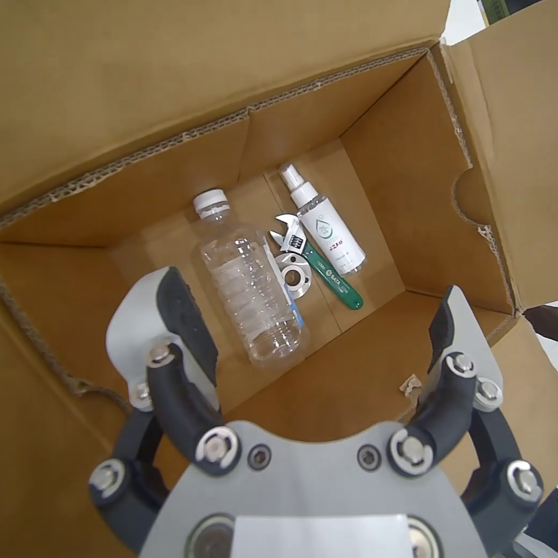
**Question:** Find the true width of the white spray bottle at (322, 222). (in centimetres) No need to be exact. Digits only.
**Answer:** 4

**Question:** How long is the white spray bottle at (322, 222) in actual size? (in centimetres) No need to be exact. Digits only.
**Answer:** 13

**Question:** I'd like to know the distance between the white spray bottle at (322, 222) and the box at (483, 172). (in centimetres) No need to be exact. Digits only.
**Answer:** 15

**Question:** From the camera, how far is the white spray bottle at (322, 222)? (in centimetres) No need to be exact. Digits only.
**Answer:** 27

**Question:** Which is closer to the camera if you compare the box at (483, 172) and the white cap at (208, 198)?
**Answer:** box

